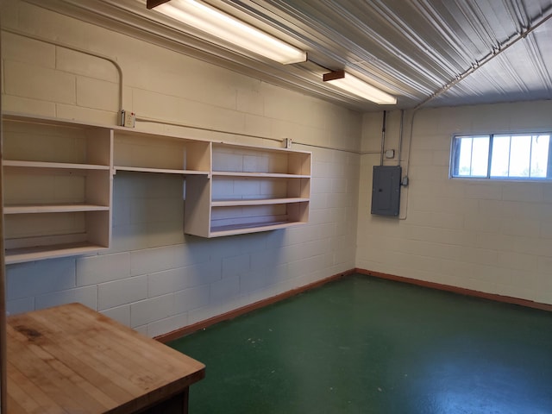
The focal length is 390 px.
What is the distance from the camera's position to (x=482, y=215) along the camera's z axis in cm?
507

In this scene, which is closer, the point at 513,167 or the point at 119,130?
the point at 119,130

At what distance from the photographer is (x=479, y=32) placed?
2738 mm

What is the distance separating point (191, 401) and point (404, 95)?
12.8 ft

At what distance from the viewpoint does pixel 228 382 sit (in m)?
2.83

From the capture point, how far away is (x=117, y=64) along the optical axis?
2893mm

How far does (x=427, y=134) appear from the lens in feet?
17.8

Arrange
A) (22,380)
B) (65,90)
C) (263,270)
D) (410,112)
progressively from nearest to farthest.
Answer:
(22,380) → (65,90) → (263,270) → (410,112)

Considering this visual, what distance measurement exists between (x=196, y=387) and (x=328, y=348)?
49.4 inches

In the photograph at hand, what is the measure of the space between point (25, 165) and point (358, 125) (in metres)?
4.60

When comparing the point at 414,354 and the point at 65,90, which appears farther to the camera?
the point at 414,354

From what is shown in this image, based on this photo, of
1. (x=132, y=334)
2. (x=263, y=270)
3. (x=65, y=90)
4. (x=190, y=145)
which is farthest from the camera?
(x=263, y=270)

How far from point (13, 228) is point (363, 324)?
10.4ft

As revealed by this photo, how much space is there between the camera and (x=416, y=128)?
217 inches

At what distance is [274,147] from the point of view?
395 cm

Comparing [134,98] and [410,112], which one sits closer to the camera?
[134,98]

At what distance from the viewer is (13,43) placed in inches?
94.1

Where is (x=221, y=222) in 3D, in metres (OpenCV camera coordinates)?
(-0.53, 0.16, 3.84)

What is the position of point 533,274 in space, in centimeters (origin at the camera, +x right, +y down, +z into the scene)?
(312, 82, 478)

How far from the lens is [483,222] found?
200 inches

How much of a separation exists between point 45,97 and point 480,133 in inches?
190

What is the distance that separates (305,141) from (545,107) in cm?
285

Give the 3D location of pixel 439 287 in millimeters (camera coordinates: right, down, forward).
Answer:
(2246, 1108, 5426)
